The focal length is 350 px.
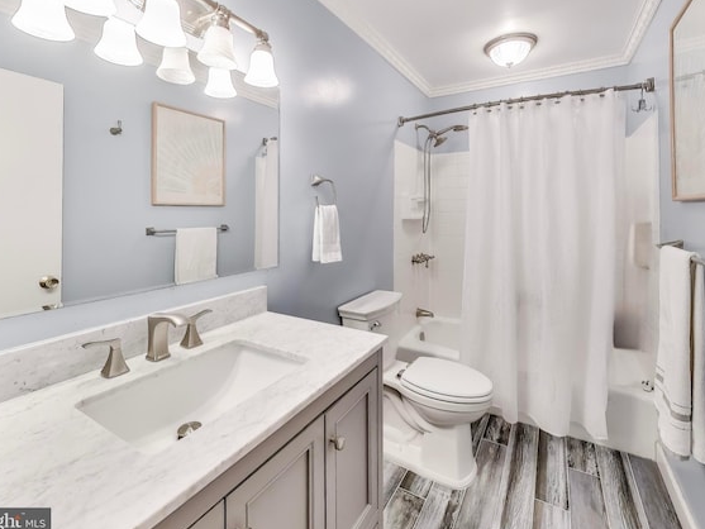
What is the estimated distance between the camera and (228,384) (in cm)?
111

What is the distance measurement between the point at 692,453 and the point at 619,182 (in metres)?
1.33

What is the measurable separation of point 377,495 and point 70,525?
97 cm

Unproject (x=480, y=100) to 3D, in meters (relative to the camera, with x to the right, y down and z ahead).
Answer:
(1.08, -1.37, 2.86)

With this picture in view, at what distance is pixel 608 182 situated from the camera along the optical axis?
5.65 ft

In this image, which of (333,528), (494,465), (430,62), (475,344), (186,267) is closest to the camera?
(333,528)

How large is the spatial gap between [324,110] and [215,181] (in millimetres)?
794

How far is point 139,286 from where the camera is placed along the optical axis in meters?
1.08

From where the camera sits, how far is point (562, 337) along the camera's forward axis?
1857 millimetres

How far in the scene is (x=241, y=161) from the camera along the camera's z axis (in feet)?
4.44

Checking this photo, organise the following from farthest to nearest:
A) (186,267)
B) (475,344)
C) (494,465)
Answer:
(475,344) → (494,465) → (186,267)

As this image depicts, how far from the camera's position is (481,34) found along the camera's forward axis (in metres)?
2.12

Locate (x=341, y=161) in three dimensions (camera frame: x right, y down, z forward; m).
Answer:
(-0.06, -0.57, 1.92)

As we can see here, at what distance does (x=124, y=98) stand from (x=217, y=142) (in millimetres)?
304

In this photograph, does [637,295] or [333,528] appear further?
[637,295]

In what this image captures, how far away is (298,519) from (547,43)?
2.86 m

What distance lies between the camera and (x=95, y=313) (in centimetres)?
99

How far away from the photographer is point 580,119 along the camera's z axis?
6.00ft

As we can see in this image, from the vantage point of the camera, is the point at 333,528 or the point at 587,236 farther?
the point at 587,236

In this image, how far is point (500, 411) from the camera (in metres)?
2.10

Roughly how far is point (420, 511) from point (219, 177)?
1.63 meters

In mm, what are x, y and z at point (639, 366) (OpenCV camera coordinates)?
(1766, 626, 2035)

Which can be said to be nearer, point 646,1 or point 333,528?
point 333,528
